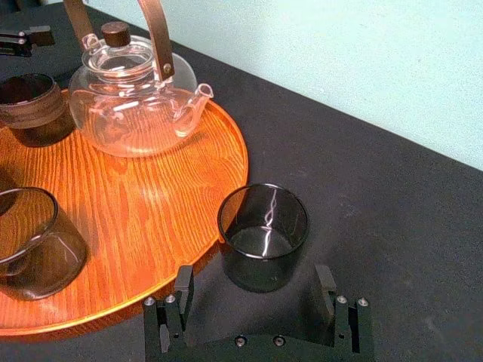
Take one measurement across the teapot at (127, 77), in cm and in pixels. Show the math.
Actual size: about 12.9 cm
Opposite edges: (70, 80), (193, 74)
Size in pixels = sqrt((193 - 70)^2 + (80 - 74)^2) = 123 px
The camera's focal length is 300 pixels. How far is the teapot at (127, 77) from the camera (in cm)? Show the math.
Distance = focal length * actual size / size in pixels = 300 * 12.9 / 123 = 31.5 cm
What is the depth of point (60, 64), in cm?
50.1
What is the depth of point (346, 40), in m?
0.344
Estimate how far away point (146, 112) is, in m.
0.292
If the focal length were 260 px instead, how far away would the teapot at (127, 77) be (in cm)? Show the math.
Distance = focal length * actual size / size in pixels = 260 * 12.9 / 123 = 27.3 cm
